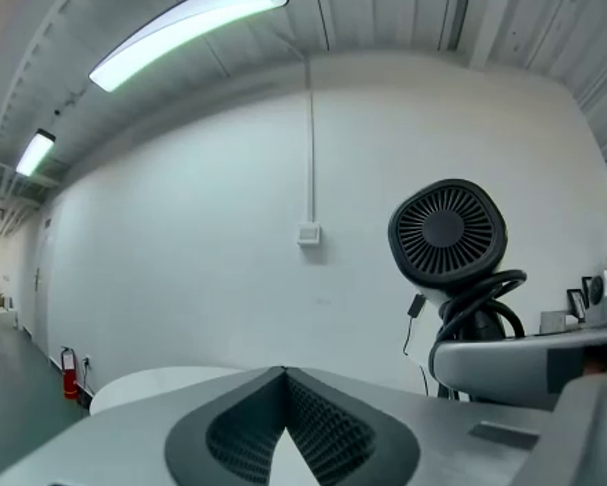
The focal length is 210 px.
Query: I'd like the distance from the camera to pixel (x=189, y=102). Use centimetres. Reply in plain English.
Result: Measured from the camera, pixel (x=189, y=102) is 129 cm away.
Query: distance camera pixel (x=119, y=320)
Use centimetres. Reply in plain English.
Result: Along the camera's viewing axis, pixel (x=119, y=320) is 99 cm out.
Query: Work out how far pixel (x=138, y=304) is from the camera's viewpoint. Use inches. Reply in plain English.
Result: The depth of pixel (x=138, y=304) is 38 in.
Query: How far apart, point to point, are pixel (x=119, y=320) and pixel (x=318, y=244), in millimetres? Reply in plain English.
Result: As the crow flies, pixel (x=119, y=320) to pixel (x=318, y=244) is 1344 mm.
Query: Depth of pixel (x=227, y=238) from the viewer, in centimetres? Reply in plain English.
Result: Pixel (x=227, y=238) appears at a camera distance of 93 cm.
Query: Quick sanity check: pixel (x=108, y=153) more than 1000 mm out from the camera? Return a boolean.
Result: true
